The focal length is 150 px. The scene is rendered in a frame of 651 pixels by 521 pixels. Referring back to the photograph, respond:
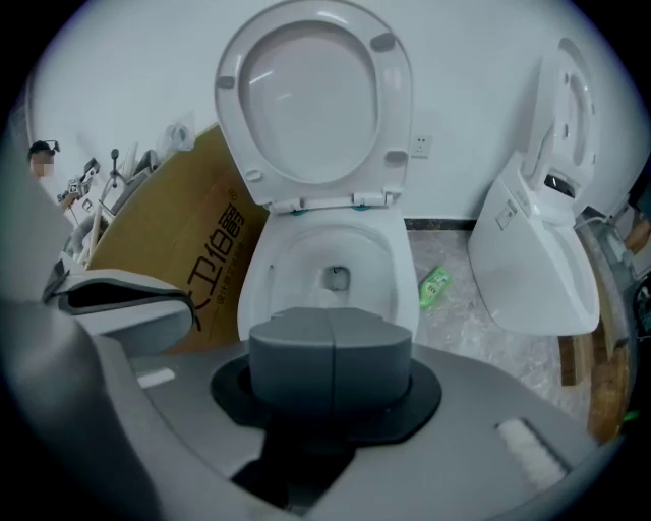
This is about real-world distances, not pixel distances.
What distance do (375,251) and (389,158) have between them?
22.0 centimetres

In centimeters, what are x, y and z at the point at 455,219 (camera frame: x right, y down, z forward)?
(65.5, -19.5, 65.2)

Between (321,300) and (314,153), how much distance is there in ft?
1.325

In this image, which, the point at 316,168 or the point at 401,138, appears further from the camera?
the point at 316,168

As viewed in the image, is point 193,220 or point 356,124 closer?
point 356,124

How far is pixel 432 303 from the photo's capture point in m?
0.564

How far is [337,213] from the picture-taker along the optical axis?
37.3 cm

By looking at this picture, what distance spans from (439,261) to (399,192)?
551mm

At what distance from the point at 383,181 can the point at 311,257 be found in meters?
0.287

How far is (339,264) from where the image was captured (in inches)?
19.43

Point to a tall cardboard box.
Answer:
[174,253]

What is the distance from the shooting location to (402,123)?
194mm

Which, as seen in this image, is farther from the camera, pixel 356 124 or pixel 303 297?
pixel 303 297

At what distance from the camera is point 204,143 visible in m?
0.261

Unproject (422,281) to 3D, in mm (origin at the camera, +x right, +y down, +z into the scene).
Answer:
(416, 109, 614)

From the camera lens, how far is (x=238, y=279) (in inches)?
16.15

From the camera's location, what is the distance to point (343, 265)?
1.602 feet

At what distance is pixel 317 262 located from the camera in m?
0.479

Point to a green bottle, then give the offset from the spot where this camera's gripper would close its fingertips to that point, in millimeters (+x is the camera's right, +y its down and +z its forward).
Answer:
(435,286), offset (454, 71, 454)

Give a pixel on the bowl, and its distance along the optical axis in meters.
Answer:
(262,273), 0.334 meters
